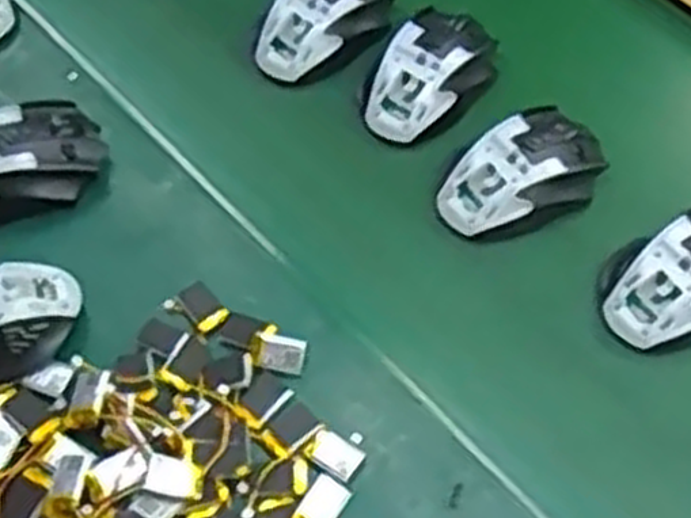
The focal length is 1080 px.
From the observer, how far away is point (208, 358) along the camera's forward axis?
25.89 inches

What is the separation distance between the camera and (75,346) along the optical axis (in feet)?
2.178

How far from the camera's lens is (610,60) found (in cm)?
78.1

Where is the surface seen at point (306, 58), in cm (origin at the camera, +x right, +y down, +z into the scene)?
(-2.8, -14.4, 77.2)

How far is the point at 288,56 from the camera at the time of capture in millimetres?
772

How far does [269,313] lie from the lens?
66.6 centimetres

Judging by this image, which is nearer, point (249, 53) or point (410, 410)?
point (410, 410)

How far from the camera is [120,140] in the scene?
749 mm

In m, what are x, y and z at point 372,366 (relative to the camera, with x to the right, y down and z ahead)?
(0.016, 0.065, 0.652)

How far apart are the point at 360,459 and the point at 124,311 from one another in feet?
0.575

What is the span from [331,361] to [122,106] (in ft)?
0.848

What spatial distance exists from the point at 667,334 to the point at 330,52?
308 millimetres

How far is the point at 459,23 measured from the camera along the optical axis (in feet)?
2.558

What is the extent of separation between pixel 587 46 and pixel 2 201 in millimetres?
425

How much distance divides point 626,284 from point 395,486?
0.626 feet

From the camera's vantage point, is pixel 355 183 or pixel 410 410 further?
pixel 355 183

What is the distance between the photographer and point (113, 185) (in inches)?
28.81

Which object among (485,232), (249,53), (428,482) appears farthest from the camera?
(249,53)

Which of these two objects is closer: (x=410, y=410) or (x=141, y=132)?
(x=410, y=410)

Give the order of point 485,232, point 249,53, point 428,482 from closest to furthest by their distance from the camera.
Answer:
point 428,482, point 485,232, point 249,53

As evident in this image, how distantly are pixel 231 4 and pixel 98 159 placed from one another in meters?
0.176

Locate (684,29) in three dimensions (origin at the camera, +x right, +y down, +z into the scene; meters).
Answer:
(0.252, -0.171, 0.793)

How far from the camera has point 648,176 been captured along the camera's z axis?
746 millimetres
